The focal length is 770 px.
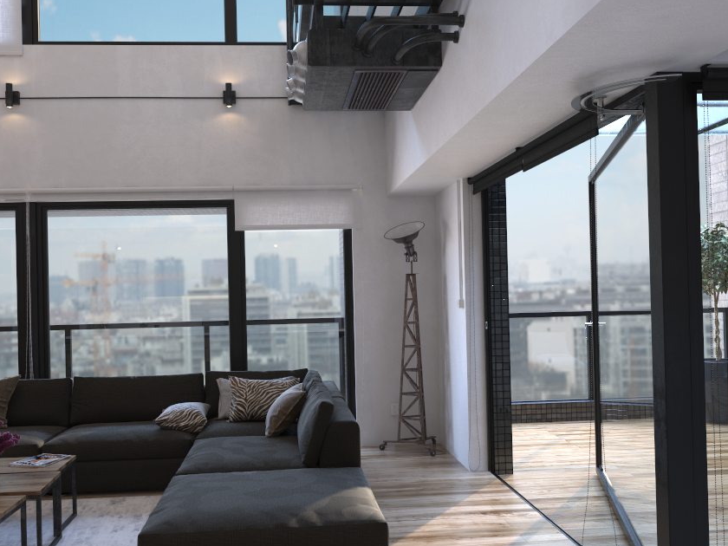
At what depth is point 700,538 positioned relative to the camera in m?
2.83

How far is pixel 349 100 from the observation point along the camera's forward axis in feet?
15.7

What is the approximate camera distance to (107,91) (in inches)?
242

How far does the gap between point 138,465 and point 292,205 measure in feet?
7.93

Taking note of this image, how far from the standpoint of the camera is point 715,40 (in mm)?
2514

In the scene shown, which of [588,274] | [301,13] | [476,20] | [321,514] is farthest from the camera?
[588,274]

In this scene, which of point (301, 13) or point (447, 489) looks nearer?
point (301, 13)

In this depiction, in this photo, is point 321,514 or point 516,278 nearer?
point 321,514

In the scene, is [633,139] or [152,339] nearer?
[633,139]

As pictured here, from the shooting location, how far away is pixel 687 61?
8.98 feet

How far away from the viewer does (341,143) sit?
6330mm

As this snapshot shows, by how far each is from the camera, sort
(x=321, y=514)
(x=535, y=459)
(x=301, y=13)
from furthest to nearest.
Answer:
(x=535, y=459), (x=301, y=13), (x=321, y=514)

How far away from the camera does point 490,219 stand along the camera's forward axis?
5.43 metres

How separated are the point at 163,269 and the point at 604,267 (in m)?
3.44

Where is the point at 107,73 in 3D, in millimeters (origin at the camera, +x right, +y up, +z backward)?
(-2057, 1603, -6141)

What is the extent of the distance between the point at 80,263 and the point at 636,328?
4.40 meters

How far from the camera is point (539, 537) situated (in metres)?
3.91

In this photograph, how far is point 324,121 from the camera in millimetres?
6320

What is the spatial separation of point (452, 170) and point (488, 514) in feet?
7.08

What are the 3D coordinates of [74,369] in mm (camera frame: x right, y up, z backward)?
(-2334, -780, -6130)

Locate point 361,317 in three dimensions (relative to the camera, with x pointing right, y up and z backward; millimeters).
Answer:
(-19, -367, -6309)

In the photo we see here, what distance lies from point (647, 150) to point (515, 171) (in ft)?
4.98

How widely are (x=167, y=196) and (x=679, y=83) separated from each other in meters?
4.28
